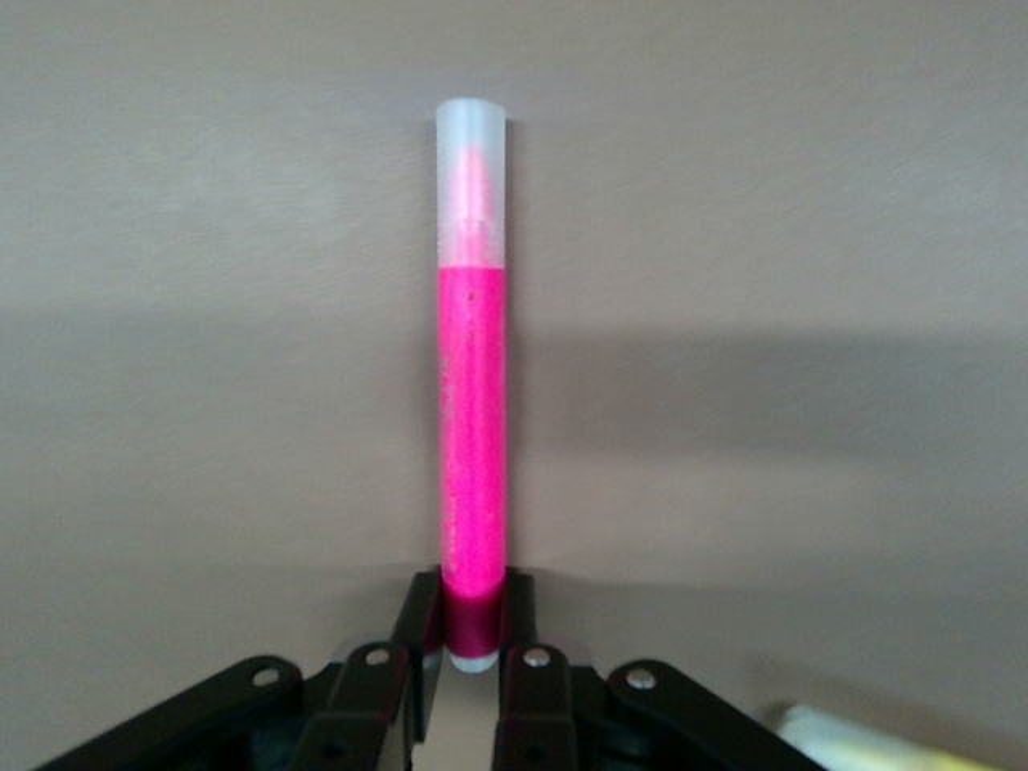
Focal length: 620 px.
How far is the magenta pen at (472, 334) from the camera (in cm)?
14.0
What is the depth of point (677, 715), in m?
0.101
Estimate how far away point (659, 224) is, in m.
0.146
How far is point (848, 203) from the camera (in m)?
0.143
